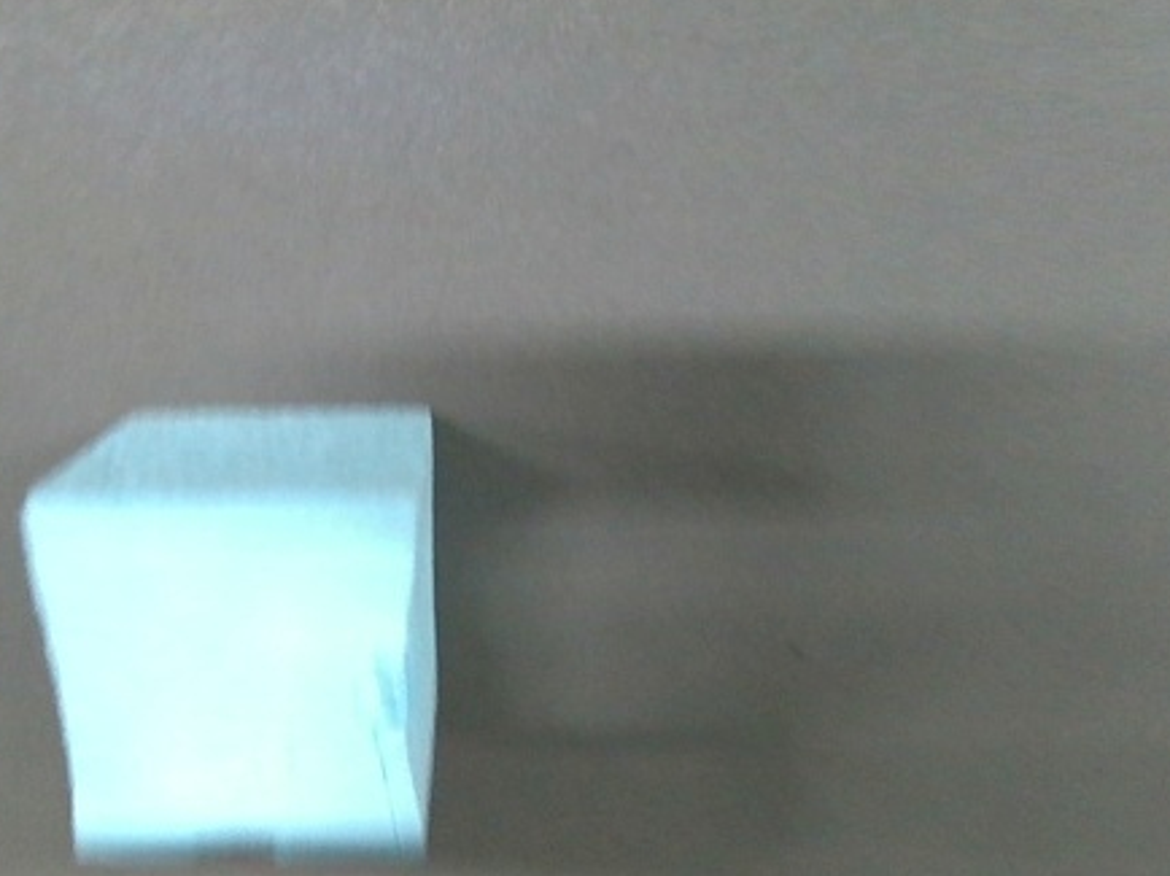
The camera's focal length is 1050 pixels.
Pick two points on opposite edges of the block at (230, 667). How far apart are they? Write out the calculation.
Actual size ≈ 8.1 cm
Edges: (225, 410), (234, 852)
Size in the image = √((234 − 225)² + (852 − 410)²) = 442 px
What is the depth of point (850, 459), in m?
0.200
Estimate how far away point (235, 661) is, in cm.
15.7
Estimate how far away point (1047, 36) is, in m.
0.174
